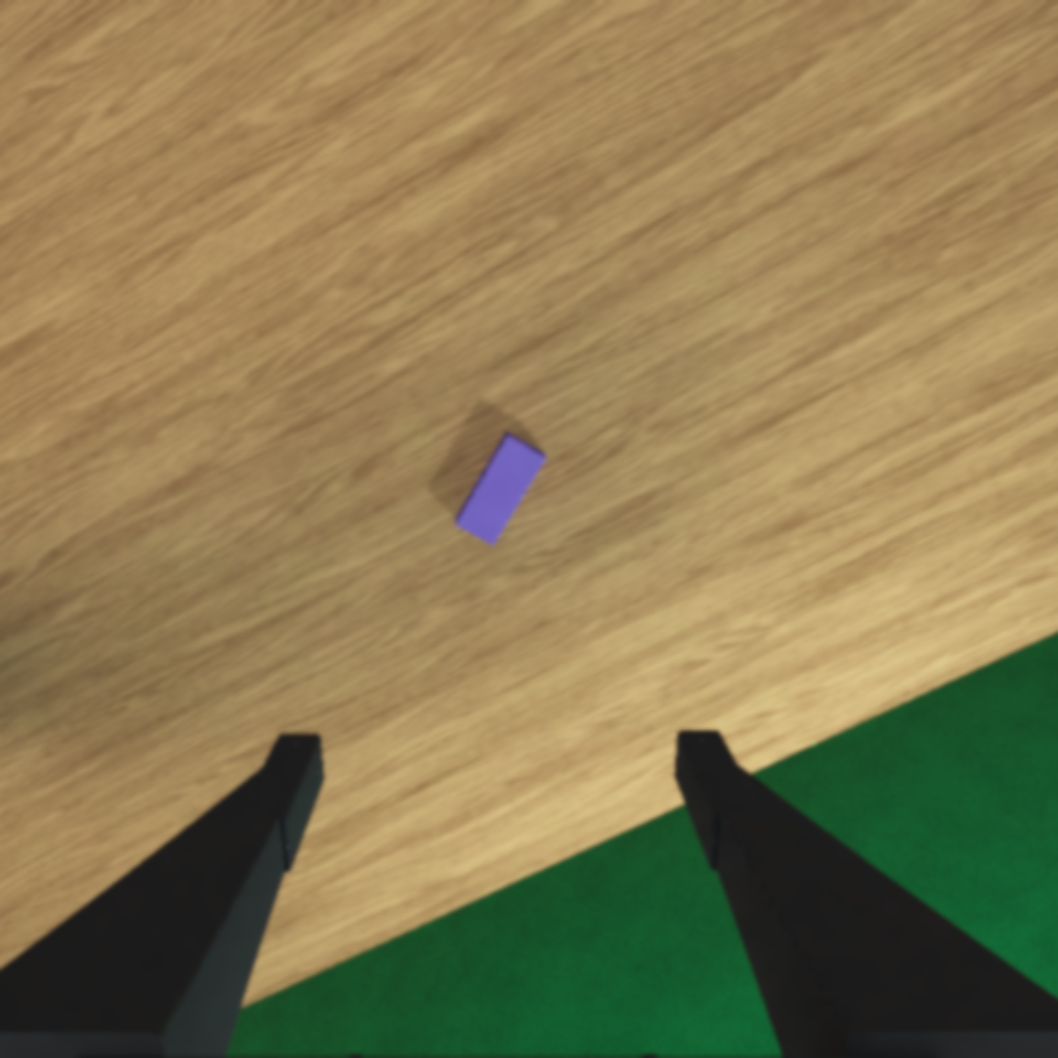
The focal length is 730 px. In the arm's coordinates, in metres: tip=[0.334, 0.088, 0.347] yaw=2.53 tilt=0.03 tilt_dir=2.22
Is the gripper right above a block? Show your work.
Block: pixel (499, 488)
Spot straight below the gripper: (481, 485)
Error right in the image ≈ 0.010 m
Error up in the image ≈ -0.003 m
Image right, in the arm's axes = (cos(yaw), sin(yaw)) = (cos(2.53), sin(2.53)) = (-0.819, 0.574)
Image up, in the arm's axes = (-sin(yaw), cos(yaw)) = (-0.574, -0.819)
Move = error right * image right + error up * image up = 0.010 * (-0.819, 0.574) + (-0.003) * (-0.574, -0.819) = (-0.006, 0.008) m
Target = tip + move = (0.334, 0.088) + (-0.006, 0.008) = (0.328, 0.096) m
Distance to move = sqrt((-0.006)^2 + 0.008^2) = 0.010 m
Lined up (within 0.02 m)? 0.010 < 0.02, so yes
